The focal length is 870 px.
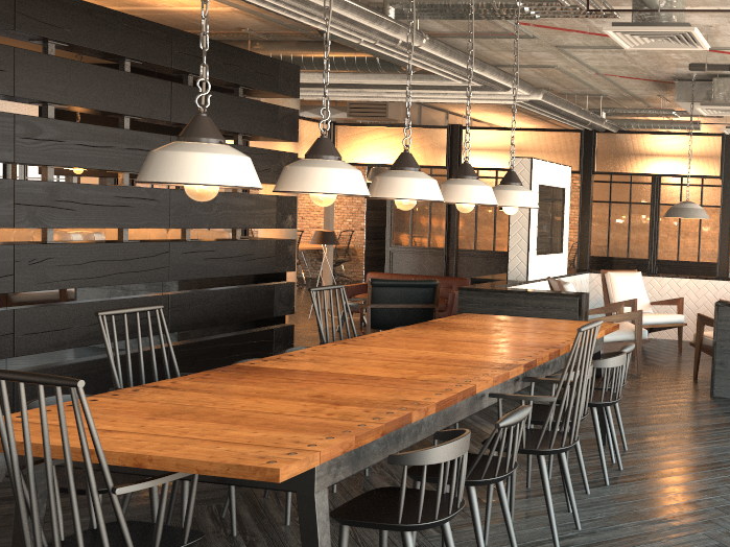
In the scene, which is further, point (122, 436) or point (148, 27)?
point (148, 27)

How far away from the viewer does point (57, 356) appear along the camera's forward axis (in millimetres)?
6583

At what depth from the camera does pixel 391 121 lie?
12982 mm

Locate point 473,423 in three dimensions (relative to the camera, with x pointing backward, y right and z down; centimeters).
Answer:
(-638, 75, 108)

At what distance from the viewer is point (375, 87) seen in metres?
9.17

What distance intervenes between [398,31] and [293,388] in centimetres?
333

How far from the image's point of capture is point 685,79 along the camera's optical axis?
9100 mm

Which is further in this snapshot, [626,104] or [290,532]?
[626,104]

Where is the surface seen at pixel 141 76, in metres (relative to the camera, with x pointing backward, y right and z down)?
(-6.93, -1.44, -1.36)

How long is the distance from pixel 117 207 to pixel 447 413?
12.7 ft

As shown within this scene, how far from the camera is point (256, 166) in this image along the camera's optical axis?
8016 mm

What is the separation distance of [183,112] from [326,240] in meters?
5.45

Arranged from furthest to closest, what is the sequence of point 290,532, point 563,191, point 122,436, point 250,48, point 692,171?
1. point 692,171
2. point 563,191
3. point 250,48
4. point 290,532
5. point 122,436

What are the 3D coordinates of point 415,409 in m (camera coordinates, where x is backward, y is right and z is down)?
(-3.28, 0.18, 0.49)

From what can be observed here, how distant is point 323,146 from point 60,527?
1553 mm

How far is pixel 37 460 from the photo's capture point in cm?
309

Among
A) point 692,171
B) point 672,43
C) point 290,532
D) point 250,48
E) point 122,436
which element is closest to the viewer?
point 122,436

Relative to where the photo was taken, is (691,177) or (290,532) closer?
(290,532)

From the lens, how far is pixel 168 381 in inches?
155

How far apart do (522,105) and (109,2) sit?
12.8 ft

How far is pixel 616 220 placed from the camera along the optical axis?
41.4 ft

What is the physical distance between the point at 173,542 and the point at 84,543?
0.96ft

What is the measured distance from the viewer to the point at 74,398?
106 inches
